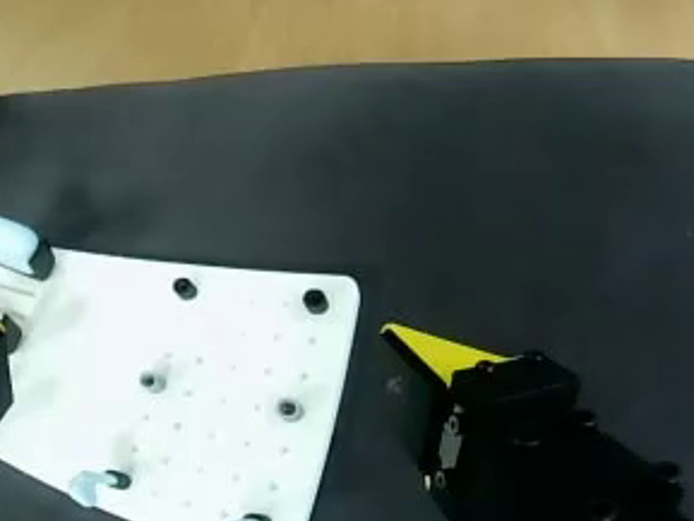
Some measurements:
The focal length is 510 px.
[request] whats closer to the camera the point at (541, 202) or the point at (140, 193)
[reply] The point at (541, 202).
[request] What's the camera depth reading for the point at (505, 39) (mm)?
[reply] The point at (505, 39) sits about 1411 millimetres away.
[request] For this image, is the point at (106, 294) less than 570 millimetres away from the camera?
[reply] Yep
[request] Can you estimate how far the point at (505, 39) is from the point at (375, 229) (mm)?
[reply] About 1361 millimetres.
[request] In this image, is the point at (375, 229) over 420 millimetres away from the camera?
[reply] Nope
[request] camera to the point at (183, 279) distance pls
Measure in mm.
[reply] 290 millimetres, roughly.
